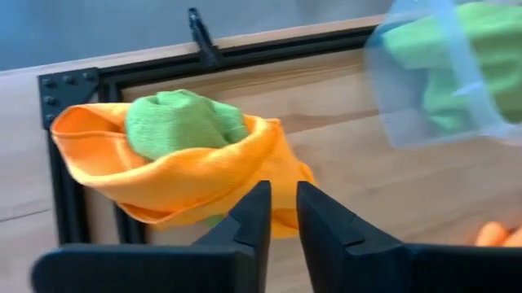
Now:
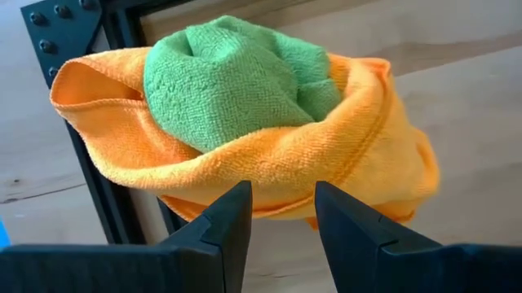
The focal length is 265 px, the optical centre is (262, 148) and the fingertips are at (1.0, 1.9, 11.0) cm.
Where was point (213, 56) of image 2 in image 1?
[174, 105]
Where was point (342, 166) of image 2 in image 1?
[248, 169]
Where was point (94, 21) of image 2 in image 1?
[91, 87]
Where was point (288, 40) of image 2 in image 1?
[220, 104]
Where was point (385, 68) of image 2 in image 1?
[277, 123]
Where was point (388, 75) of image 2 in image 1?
[278, 126]
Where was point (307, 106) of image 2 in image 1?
[228, 140]
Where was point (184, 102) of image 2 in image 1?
[153, 130]
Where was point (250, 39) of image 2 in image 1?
[197, 100]
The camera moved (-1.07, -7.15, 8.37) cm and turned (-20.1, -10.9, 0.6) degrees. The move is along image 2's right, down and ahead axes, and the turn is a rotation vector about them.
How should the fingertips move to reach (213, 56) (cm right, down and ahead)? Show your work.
Match in image 1: (174, 105)
Lens distortion: small
Without the rotation = (174, 105) rotated by (20.1, 10.9, -0.6) degrees = (219, 5)
Disparity in y = 5 - 56 = -51 px
Pixels from centre = 5 - 148 = -143 px
Depth = (focal length · move down - pixels from centre · move ahead) / disparity = (265 · (-7.15) - (-143) · 8.37) / (-51) = (-1894.75 - (-1196.91)) / (-51) = -697.84 / (-51) = 13.7 cm
Right of the camera = (x - centre x) · depth / focal length = (213 - 262) · 13.7 / 265 = -2.5 cm
Down from the camera = (y - centre y) · depth / focal length = (56 - 148) · 13.7 / 265 = -4.8 cm
Offset = (right, down, depth) - fingertips = (-2.5, -4.8, 13.7) - (1.0, 1.9, 11.0) = (-3.5, -6.7, 2.7) cm
Between the fingers? no
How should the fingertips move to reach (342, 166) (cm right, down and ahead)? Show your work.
Match in image 1: (248, 169)
Lens distortion: small
Without the rotation = (248, 169) rotated by (20.1, 10.9, -0.6) degrees = (299, 74)
Disparity in y = 74 - 166 = -92 px
Pixels from centre = 74 - 148 = -74 px
Depth = (focal length · move down - pixels from centre · move ahead) / disparity = (265 · (-7.15) - (-74) · 8.37) / (-92) = (-1894.75 - (-619.38)) / (-92) = -1275.37 / (-92) = 13.9 cm
Right of the camera = (x - centre x) · depth / focal length = (342 - 262) · 13.9 / 265 = 4.2 cm
Down from the camera = (y - centre y) · depth / focal length = (166 - 148) · 13.9 / 265 = 0.9 cm
Offset = (right, down, depth) - fingertips = (4.2, 0.9, 13.9) - (1.0, 1.9, 11.0) = (3.2, -1.0, 2.9) cm
Between the fingers? no
